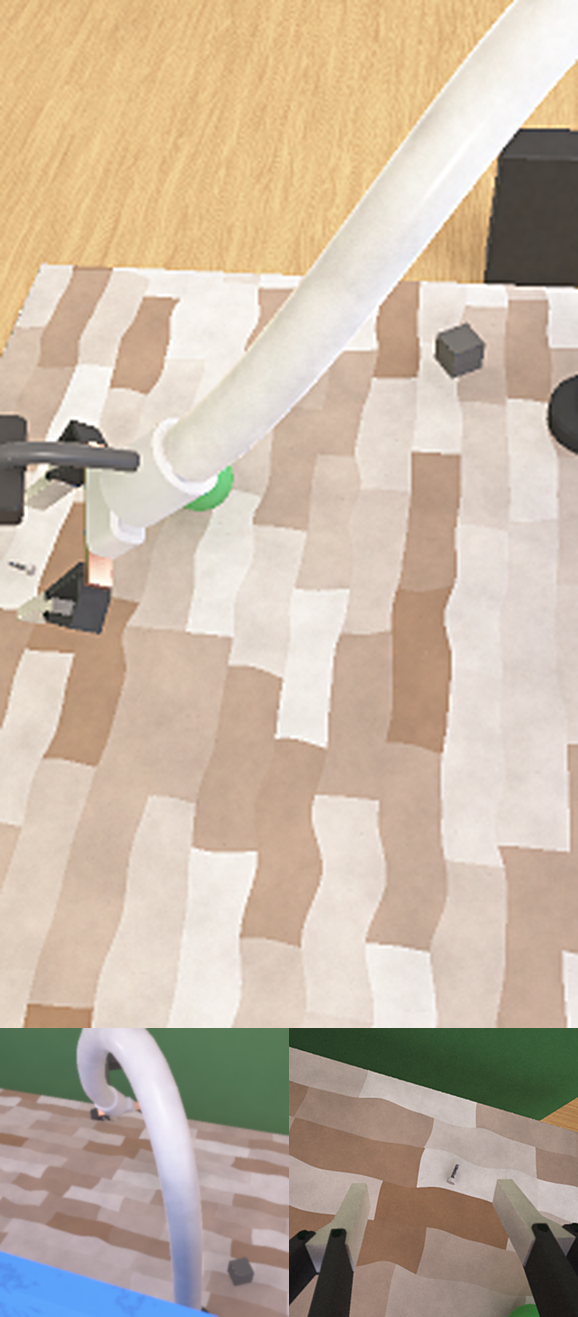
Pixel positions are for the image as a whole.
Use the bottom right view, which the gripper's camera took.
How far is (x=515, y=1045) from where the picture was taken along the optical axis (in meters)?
0.505

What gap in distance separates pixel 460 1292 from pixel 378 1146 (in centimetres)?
16.6

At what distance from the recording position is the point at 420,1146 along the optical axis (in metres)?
0.236

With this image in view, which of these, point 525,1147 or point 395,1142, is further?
point 525,1147

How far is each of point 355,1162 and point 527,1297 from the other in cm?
22.2

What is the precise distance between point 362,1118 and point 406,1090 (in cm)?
6.2

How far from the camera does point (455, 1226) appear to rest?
0.227 meters

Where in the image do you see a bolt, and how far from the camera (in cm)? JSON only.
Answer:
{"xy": [452, 1178], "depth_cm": 22.8}

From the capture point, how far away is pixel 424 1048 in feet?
1.777

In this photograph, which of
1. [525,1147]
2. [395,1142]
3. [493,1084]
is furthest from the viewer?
[493,1084]

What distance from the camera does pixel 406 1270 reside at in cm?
20.3

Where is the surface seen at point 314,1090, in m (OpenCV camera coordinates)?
(-0.125, -0.087, 0.218)

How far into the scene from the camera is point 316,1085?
0.220 meters

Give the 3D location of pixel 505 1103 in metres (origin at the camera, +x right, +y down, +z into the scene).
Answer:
(0.226, -0.217, 0.709)

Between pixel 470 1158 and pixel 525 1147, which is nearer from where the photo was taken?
pixel 470 1158

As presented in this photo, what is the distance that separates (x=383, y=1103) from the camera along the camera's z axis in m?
0.236

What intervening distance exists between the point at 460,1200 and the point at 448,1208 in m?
0.017

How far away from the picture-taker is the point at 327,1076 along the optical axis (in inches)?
8.89
